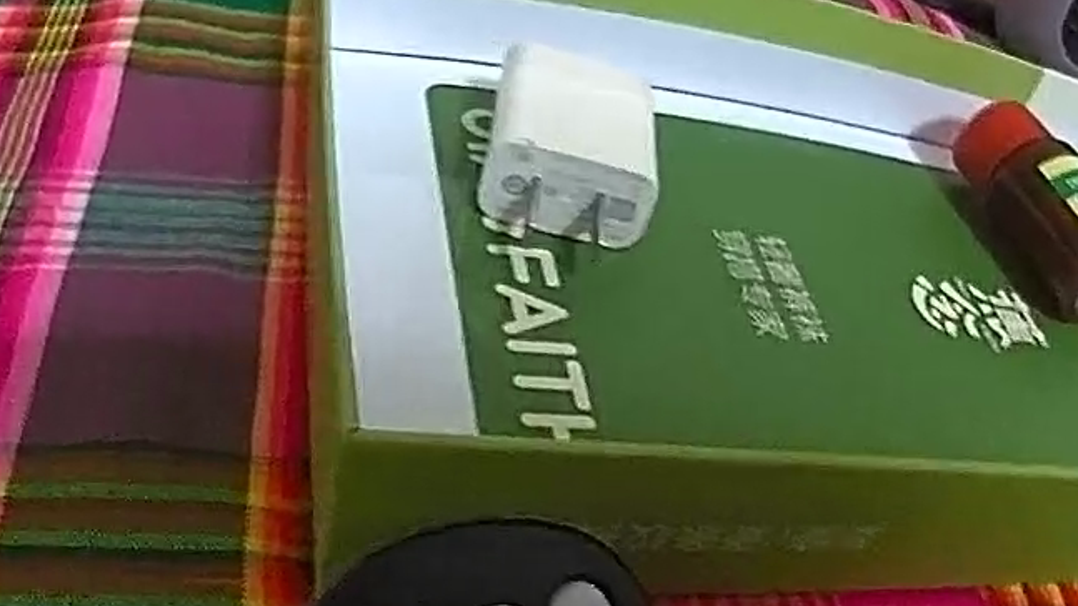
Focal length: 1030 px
Question: Suppose the white charger leans over sideways onto the red cap at (1005, 124). Which side of the white charger should be propped, left or right, camera's view?
Answer: right

Question: To correct an aim that landed on the white charger when the red cap at (1005, 124) was the target, which way in the image should it move, right or left?
Answer: right

